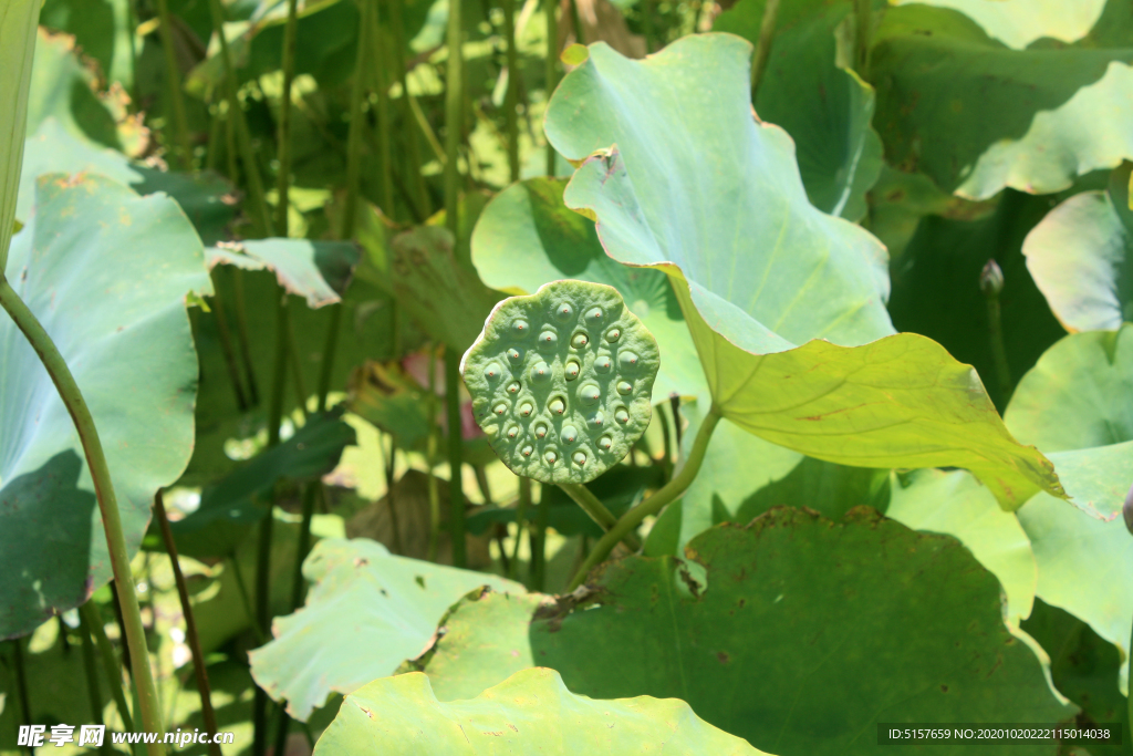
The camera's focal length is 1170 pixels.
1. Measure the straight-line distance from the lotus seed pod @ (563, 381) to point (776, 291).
Roughly 31.8 cm in a straight line.
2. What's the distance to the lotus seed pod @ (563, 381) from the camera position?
That's 55.3 cm.
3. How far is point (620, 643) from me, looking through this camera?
Maybe 72.8 cm.
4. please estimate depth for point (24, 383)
Close to 77.6 cm.
